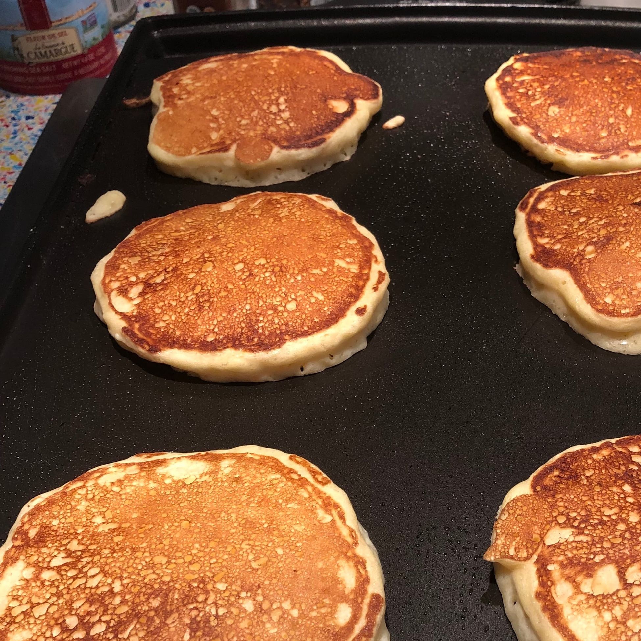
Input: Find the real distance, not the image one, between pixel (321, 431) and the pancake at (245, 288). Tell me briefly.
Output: Around 6.3 centimeters, point to point.
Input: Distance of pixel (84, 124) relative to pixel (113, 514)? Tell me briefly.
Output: I get 20.6 centimeters.
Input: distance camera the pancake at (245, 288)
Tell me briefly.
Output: Maybe 42.0 centimeters.
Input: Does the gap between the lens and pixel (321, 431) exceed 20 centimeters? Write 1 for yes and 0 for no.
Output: 1
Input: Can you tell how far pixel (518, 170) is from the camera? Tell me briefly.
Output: 48.5 centimeters from the camera.
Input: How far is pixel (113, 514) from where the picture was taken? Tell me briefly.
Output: Around 36.9 centimeters.
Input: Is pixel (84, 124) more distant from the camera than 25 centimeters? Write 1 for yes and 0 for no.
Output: 1
